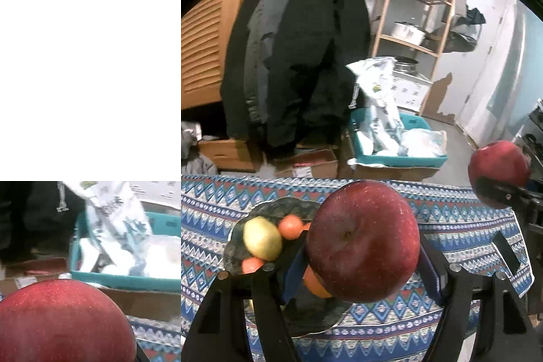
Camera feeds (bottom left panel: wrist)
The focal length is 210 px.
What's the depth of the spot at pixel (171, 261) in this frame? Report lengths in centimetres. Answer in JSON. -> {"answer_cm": 51.8}
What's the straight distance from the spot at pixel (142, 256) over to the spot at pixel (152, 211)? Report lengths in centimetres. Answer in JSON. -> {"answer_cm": 24.7}
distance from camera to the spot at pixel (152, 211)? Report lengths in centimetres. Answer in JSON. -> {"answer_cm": 69.2}
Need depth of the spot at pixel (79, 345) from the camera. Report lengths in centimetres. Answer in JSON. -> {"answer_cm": 8.0}
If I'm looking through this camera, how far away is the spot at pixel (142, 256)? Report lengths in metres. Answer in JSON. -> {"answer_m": 0.531}
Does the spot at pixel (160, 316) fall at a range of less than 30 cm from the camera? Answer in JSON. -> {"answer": false}
